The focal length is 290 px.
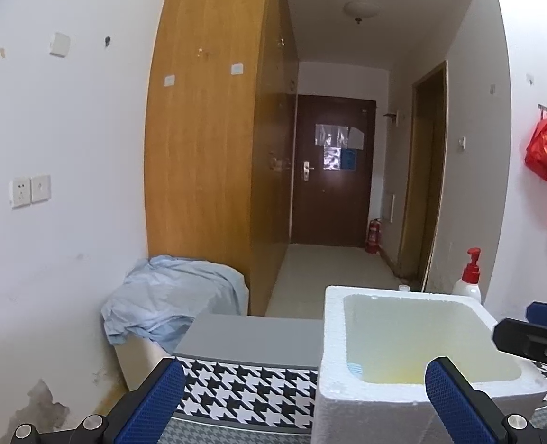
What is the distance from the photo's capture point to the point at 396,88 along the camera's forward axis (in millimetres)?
3115

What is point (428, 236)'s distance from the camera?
231.4 centimetres

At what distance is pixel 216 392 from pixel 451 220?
6.249 ft

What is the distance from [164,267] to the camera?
141.8 centimetres

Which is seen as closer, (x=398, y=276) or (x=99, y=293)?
(x=99, y=293)

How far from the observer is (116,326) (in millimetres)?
1013

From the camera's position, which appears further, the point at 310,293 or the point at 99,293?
the point at 310,293

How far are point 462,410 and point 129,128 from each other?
152.0cm

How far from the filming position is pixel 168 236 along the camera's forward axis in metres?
1.502

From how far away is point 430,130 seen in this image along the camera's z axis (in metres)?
2.446

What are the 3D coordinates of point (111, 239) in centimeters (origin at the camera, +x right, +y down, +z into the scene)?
(-74.3, 4.9, 118.8)

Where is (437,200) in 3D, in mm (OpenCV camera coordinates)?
(1258, -210, 2021)

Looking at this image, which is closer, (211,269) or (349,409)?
(349,409)

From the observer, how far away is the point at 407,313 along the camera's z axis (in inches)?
10.99

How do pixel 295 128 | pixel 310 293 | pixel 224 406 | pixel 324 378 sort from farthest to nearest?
pixel 295 128, pixel 310 293, pixel 224 406, pixel 324 378

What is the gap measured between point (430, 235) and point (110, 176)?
2333 mm

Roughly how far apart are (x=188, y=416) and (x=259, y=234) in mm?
1432

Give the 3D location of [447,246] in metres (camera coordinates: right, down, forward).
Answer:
(1.196, 0.128, 1.758)

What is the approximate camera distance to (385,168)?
3617 mm

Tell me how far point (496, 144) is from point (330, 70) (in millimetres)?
2920

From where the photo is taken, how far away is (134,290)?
3.885 ft

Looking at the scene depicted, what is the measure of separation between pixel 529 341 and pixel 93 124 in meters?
1.354

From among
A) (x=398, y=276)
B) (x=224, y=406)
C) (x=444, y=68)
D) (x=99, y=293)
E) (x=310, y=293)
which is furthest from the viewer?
(x=398, y=276)
